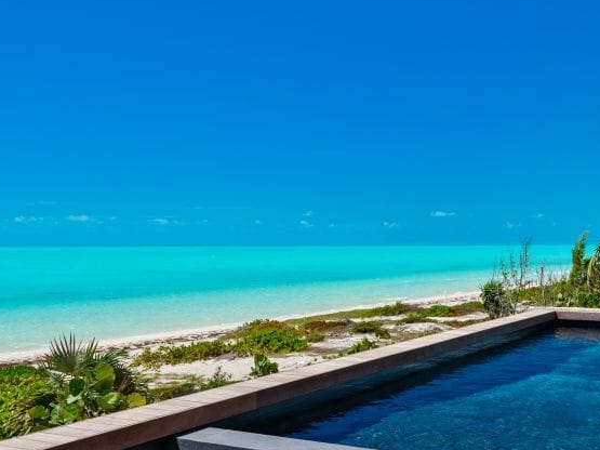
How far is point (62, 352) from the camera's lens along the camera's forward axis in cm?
605

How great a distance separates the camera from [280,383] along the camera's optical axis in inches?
196

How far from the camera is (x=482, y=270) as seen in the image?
159 feet

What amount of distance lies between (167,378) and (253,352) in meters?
2.04

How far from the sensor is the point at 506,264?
11.6 m

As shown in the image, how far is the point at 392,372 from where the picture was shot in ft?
19.9

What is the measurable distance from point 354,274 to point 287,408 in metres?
41.2

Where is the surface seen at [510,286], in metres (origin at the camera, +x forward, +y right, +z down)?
(11.41, 3.53, 1.03)

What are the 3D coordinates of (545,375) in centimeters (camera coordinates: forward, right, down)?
(627, 228, 140)

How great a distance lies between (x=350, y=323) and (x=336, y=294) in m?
15.6

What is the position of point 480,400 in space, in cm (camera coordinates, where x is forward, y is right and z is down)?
(545, 144, 140)

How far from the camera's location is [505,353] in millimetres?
7305

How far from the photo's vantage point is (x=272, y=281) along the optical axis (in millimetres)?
40214

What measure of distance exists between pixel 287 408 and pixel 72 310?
21.6m

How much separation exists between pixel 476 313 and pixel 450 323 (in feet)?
8.51

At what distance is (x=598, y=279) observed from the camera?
10658mm

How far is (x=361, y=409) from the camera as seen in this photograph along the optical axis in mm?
5318
